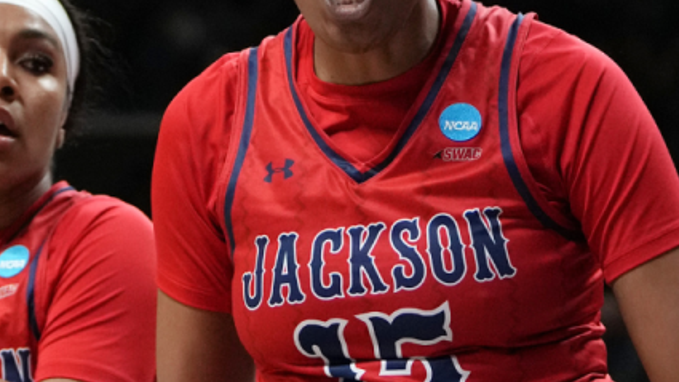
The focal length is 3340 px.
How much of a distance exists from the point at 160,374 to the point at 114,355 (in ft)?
1.36

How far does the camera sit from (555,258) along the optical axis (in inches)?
183

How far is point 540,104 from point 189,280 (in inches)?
27.2

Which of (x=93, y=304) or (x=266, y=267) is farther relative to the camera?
(x=93, y=304)

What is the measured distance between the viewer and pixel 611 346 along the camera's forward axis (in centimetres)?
2159

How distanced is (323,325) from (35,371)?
1.15m

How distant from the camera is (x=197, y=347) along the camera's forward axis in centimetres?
516

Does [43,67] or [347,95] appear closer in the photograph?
[347,95]

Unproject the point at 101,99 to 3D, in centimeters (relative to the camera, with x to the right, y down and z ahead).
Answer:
(-48, -19, 681)

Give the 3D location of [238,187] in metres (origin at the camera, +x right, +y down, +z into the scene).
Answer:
(-0.15, 0.00, 4.93)

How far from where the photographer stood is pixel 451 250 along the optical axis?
4605mm

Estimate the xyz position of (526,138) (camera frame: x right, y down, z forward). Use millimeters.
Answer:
(263, -74, 4700)

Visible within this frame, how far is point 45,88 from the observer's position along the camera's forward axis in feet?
19.8

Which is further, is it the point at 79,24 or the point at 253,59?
the point at 79,24

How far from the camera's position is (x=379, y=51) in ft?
16.3

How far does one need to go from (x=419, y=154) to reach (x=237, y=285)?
342 millimetres

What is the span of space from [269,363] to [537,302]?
0.45m

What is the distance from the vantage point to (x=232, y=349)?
5.23 metres

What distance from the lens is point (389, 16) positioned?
482 cm

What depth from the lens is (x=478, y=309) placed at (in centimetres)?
456

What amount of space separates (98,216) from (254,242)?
4.00 ft
